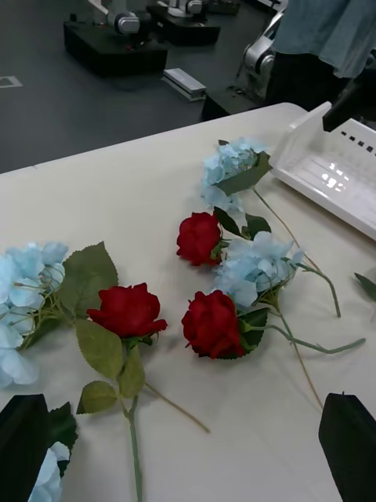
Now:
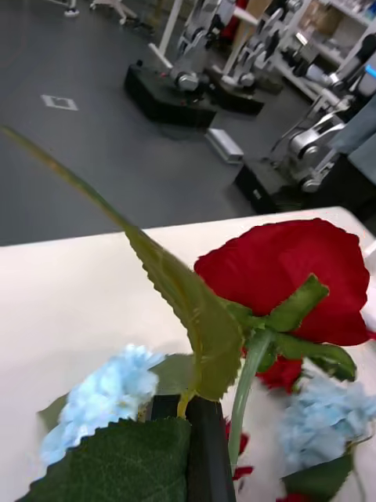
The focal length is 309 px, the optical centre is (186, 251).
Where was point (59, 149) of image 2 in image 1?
[14, 129]
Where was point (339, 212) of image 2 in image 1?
[286, 107]
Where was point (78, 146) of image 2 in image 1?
[32, 121]
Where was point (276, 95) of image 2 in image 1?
[233, 15]
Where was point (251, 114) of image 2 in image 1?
[208, 44]
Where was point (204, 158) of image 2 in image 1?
[165, 101]
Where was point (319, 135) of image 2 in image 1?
[271, 41]
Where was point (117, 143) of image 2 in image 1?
[72, 109]
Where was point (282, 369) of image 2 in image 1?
[197, 242]
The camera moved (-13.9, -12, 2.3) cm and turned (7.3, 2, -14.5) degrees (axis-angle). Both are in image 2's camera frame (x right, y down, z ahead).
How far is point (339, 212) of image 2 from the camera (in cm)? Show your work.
Same point in image 1: (286, 107)
Lens distortion: small
Without the rotation = (286, 107) rotated by (-7.3, -2, 14.5) degrees = (296, 180)
Disparity in x = 296 - 339 = -43 px
Pixels from centre = 296 - 186 = 110 px
Depth = (focal length * move right - pixels from centre * move ahead) / disparity = (309 * (-13.9) - 110 * 2.3) / (-43) = (-4295.1 - 253) / (-43) = -4548.1 / (-43) = 105.8 cm
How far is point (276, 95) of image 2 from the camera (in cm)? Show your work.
Same point in image 1: (233, 15)
Lens distortion: small
Without the rotation = (233, 15) rotated by (-7.3, -2, 14.5) degrees = (267, 89)
Disparity in x = 267 - 276 = -9 px, too small to triangulate
Depth by eye: about 517.5 cm
